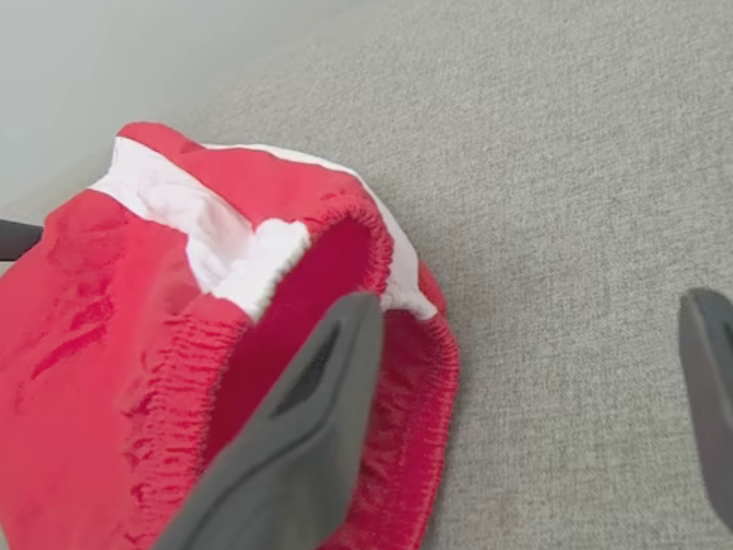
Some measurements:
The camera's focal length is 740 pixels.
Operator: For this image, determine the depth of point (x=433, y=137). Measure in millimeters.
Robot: Roughly 292 mm.
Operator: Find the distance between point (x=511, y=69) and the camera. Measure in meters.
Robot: Roughly 0.283 m.
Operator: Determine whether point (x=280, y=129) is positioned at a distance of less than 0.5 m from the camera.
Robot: Yes
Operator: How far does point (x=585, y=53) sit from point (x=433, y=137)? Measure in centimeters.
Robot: I get 6.9 cm.
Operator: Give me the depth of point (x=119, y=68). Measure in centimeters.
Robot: I'd estimate 86.0 cm.
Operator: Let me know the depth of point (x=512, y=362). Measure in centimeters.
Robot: Somewhere near 21.2 cm.
